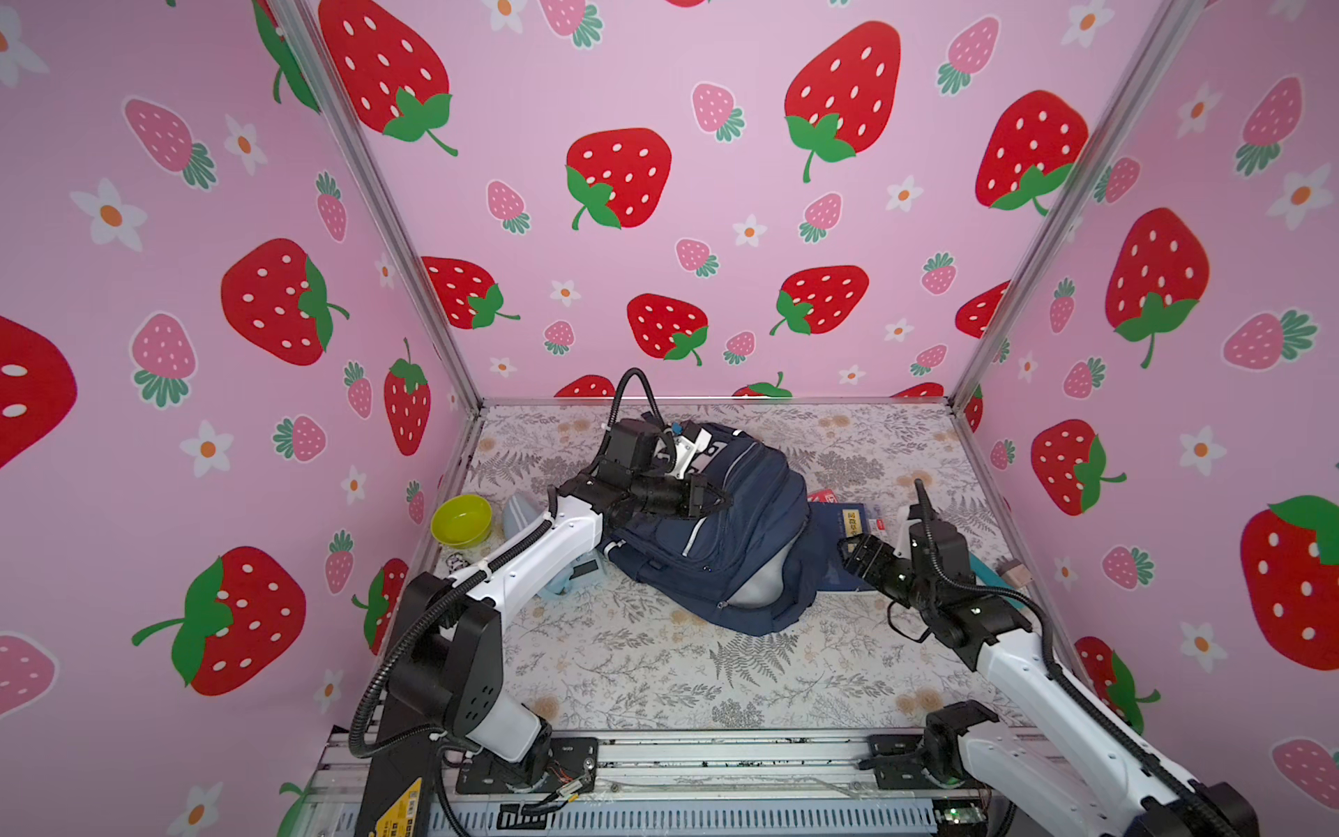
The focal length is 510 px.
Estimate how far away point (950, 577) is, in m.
0.63
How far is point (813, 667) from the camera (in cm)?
84.7
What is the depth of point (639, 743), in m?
0.79
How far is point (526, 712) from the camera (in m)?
0.62
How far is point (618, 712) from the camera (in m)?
0.81
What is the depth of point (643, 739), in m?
0.79
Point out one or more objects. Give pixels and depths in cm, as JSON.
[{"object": "green lid clear jar", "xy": [462, 526], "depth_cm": 100.9}]
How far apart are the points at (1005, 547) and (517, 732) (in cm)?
92.0
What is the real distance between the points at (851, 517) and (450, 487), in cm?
86.9
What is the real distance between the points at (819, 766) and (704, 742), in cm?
17.6
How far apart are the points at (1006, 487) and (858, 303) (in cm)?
51.7
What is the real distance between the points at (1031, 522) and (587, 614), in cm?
89.1
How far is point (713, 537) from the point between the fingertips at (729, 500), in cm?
6.2
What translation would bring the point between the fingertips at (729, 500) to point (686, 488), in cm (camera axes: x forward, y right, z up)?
-8.0, -6.6, 2.5
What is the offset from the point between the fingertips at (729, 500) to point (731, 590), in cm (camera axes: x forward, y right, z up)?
0.7, 0.5, -14.3
